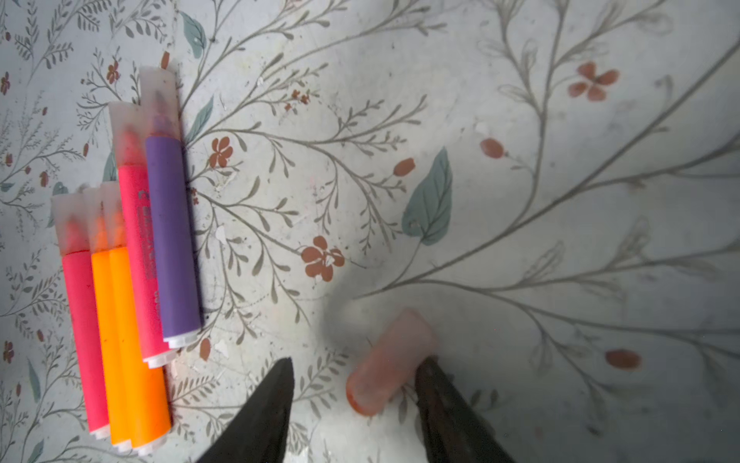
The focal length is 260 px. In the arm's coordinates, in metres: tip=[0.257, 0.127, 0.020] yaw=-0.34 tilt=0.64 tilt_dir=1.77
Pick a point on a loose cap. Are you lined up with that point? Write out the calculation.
Loose cap: at (390, 361)
Going straight down, the gripper lands at: (358, 368)
Error right in the picture ≈ 0.012 m
Error up in the picture ≈ 0.003 m
Picture right, in the arm's axes = (cos(yaw), sin(yaw)) = (cos(-0.34), sin(-0.34)) = (0.943, -0.333)
Picture up, in the arm's axes = (-sin(yaw), cos(yaw)) = (0.333, 0.943)
Move = error right × picture right + error up × picture up = 0.012 × (0.943, -0.333) + 0.003 × (0.333, 0.943) = (0.012, -0.001) m
Goal = tip + move = (0.257, 0.127) + (0.012, -0.001) = (0.269, 0.126) m
Distance to move = √(0.012² + (-0.001)²) = 0.012 m
Lined up (within 0.02 m)? 0.012 < 0.02, so yes
